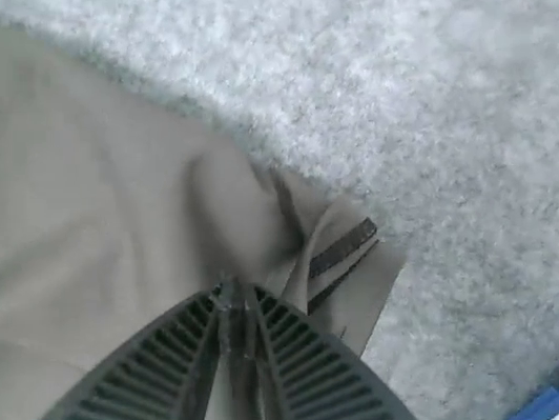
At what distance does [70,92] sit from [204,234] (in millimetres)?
58

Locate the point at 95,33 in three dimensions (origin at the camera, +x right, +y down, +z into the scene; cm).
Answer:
(-6.4, -6.1, 16.5)

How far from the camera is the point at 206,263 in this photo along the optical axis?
0.502 ft

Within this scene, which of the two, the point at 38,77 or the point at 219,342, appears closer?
the point at 219,342

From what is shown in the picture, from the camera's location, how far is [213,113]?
17.3 cm

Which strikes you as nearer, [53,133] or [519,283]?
[53,133]

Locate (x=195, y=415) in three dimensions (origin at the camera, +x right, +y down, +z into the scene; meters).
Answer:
(-0.015, 0.038, 0.087)

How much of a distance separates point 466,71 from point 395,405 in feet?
0.469

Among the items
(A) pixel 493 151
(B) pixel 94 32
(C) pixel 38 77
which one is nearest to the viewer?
(C) pixel 38 77

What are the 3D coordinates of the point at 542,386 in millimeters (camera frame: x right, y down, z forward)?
(113, 76, 204)

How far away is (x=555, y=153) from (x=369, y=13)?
0.091 m

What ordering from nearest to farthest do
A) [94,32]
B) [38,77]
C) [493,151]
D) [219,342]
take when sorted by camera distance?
[219,342], [38,77], [94,32], [493,151]

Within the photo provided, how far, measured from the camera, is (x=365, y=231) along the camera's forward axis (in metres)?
0.162

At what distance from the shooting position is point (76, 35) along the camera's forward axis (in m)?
0.165

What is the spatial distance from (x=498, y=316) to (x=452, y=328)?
20 millimetres

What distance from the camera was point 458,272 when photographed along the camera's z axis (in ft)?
0.631

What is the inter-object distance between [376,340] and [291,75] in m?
0.110

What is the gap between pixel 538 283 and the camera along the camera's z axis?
19.6 cm

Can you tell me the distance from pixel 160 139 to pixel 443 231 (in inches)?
4.52

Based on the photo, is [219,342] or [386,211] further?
[386,211]

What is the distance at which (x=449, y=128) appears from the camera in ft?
0.600

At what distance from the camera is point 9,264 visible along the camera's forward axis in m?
0.147

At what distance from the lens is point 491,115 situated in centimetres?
18.3
